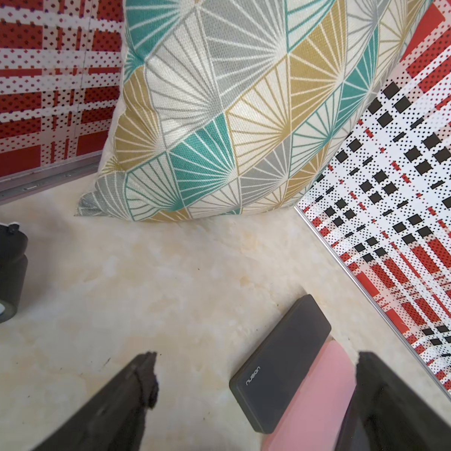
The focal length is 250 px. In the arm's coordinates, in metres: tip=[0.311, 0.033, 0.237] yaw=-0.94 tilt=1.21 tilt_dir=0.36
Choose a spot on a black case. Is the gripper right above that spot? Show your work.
Black case: at (279, 363)
Where the gripper would land: (113, 405)
Offset right in the image ≈ 0.188 m
Offset up in the image ≈ 0.050 m
Image right, in the arm's axes = (cos(yaw), sin(yaw)) = (cos(-0.94), sin(-0.94)) = (0.590, -0.808)
Image up, in the arm's axes = (-sin(yaw), cos(yaw)) = (0.808, 0.590)
Move = offset right × image right + offset up × image up = 0.188 × (0.590, -0.808) + 0.050 × (0.808, 0.590) = (0.151, -0.122) m
Goal = tip + move = (0.311, 0.033) + (0.151, -0.122) = (0.462, -0.089) m
Distance to move = √(0.151² + (-0.122)²) = 0.194 m
Lined up (within 0.02 m)? 0.194 ≥ 0.02, so no
